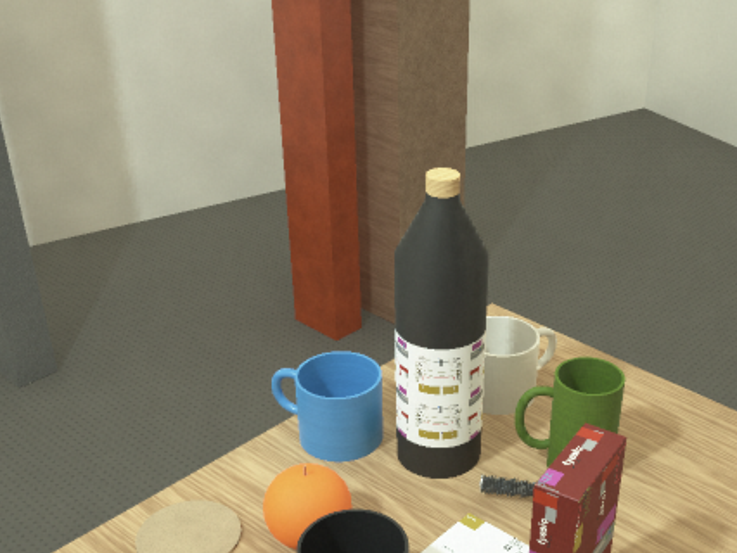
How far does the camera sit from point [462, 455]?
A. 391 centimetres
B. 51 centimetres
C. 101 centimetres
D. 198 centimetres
C.
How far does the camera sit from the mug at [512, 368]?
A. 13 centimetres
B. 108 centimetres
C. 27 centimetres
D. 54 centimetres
B.
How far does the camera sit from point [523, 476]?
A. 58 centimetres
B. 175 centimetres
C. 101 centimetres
C.
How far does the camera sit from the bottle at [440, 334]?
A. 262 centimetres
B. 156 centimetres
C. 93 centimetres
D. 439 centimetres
C.
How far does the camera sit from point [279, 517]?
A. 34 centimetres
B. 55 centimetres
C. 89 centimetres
C.
